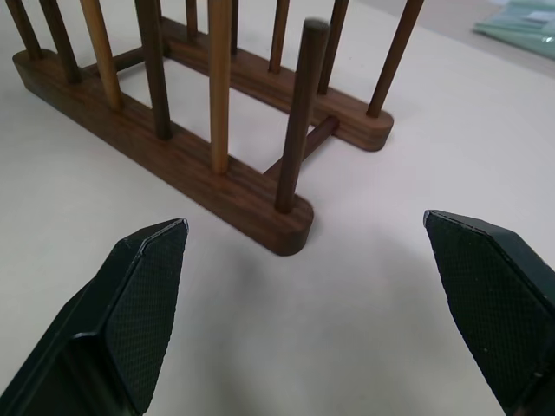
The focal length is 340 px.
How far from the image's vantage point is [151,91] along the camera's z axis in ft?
0.508

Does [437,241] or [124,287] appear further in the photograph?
[437,241]

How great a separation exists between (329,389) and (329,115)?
0.528 feet

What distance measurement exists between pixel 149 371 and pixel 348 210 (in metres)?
0.126

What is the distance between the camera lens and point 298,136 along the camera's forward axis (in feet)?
0.411

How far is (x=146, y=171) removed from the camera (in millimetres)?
183

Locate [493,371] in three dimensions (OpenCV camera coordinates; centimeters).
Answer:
(4.7, 3.5, 7.2)

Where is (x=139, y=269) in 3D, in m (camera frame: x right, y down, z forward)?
(-0.027, 0.013, 0.069)

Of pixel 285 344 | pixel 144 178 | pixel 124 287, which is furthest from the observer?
pixel 144 178

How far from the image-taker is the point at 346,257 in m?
0.154

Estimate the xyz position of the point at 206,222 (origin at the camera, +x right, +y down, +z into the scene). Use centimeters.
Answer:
(-3.1, 0.7, 16.2)

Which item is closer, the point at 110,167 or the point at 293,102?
the point at 293,102

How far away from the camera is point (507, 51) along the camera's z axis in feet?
1.177

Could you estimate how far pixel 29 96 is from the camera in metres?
0.220

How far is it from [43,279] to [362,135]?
0.597 ft

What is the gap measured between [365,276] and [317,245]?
0.082ft

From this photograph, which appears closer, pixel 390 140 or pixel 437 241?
pixel 437 241

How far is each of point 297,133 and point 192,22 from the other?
175 millimetres

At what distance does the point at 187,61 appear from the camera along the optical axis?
25.9cm

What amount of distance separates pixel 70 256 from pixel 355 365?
121 mm

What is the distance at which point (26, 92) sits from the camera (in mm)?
222

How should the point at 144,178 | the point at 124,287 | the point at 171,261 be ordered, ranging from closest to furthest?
the point at 124,287 → the point at 171,261 → the point at 144,178

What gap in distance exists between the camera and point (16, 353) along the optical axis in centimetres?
11.5
